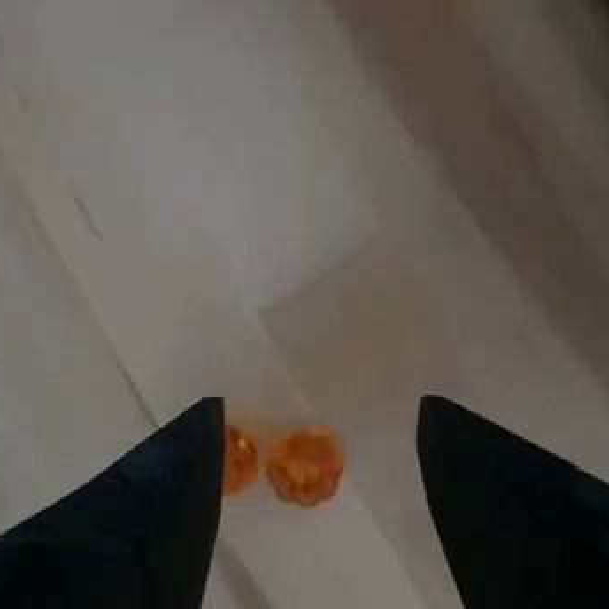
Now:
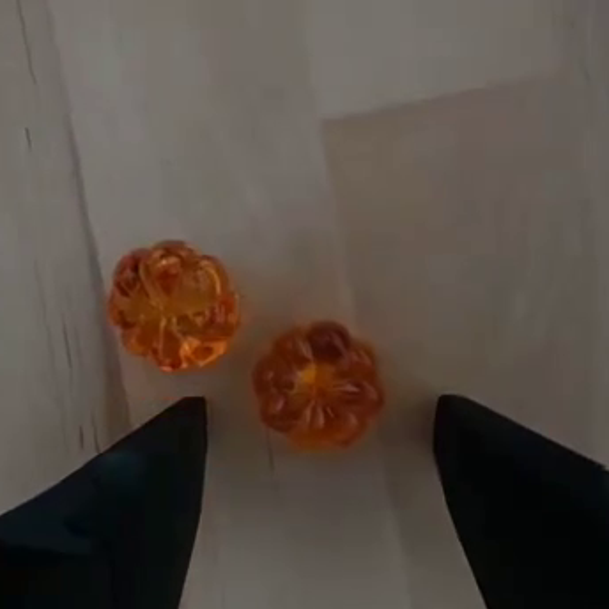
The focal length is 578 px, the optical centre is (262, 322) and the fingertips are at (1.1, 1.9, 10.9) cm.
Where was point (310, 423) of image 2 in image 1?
[307, 496]
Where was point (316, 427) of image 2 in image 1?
[311, 498]
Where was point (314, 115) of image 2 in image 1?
[250, 307]
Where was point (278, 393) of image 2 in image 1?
[283, 484]
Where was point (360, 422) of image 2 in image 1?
[335, 480]
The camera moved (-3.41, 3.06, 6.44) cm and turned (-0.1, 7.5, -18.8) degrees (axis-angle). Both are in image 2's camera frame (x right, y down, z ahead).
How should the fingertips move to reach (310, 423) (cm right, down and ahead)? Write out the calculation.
Same point in image 1: (307, 496)
Lens distortion: small
Without the rotation = (307, 496) rotated by (0.1, -7.5, 18.8) degrees = (174, 489)
Disparity in x = 174 − 310 = -136 px
Pixels from centre = 174 − 262 = -88 px
Depth = (focal length × move right − pixels from centre × move ahead) / disparity = (578 × (-3.41) − (-88) × 6.44) / (-136) = (-1970.98 − (-566.72)) / (-136) = -1404.26 / (-136) = 10.3 cm
Right of the camera = (x − centre x) × depth / focal length = (310 − 262) × 10.3 / 578 = 0.9 cm
Down from the camera = (y − centre y) × depth / focal length = (423 − 322) × 10.3 / 578 = 1.8 cm
Offset = (right, down, depth) − fingertips = (0.9, 1.8, 10.3) − (1.1, 1.9, 10.9) = (-0.2, -0.1, -0.6) cm
If I closed now, would that point be between the fingertips? yes
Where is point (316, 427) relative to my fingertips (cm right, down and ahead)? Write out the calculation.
Same point in image 1: (311, 498)
Lens distortion: small
Without the rotation = (311, 498) rotated by (0.1, -7.5, 18.8) degrees = (177, 492)
Disparity in x = 177 − 316 = -139 px
Pixels from centre = 177 − 262 = -85 px
Depth = (focal length × move right − pixels from centre × move ahead) / disparity = (578 × (-3.41) − (-85) × 6.44) / (-139) = (-1970.98 − (-547.4)) / (-139) = -1423.58 / (-139) = 10.2 cm
Right of the camera = (x − centre x) × depth / focal length = (316 − 262) × 10.2 / 578 = 1.0 cm
Down from the camera = (y − centre y) × depth / focal length = (427 − 322) × 10.2 / 578 = 1.9 cm
Offset = (right, down, depth) − fingertips = (1.0, 1.9, 10.2) − (1.1, 1.9, 10.9) = (-0.1, 0.0, -0.7) cm
If I closed now, would that point be between the fingertips? yes
